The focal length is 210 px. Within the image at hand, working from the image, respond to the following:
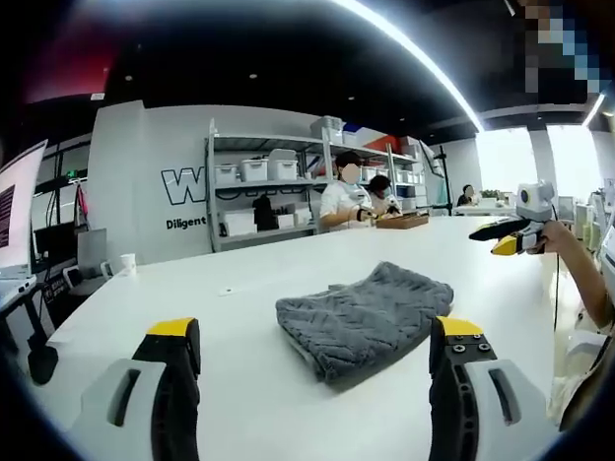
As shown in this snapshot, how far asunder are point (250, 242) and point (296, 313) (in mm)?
2544

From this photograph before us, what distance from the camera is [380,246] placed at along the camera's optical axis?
0.797 m

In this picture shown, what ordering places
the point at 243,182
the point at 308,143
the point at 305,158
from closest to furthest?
the point at 243,182
the point at 308,143
the point at 305,158

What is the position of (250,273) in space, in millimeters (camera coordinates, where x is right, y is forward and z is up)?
(-172, 608, -130)

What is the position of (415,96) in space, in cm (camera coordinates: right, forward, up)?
(193.7, 281.8, 243.8)

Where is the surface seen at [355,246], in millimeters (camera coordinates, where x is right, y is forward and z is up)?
(198, 848, -67)

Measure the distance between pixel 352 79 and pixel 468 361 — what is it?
332.3 centimetres

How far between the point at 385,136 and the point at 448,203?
3.357 meters

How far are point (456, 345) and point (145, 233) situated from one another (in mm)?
2837

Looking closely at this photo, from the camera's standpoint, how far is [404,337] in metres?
0.202

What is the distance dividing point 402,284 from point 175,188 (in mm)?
2738

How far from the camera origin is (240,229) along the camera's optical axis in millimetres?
2340

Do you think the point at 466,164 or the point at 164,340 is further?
the point at 466,164

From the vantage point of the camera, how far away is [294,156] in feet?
8.201

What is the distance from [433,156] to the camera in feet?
6.034

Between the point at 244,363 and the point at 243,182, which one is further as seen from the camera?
the point at 243,182

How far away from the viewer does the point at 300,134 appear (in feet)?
10.468

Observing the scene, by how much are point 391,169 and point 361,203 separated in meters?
2.275

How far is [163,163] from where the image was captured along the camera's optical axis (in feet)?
6.930

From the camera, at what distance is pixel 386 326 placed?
221mm

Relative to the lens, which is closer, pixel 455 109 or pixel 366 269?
pixel 366 269

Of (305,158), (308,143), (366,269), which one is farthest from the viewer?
(305,158)

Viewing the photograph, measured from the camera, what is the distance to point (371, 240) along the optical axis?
947 millimetres
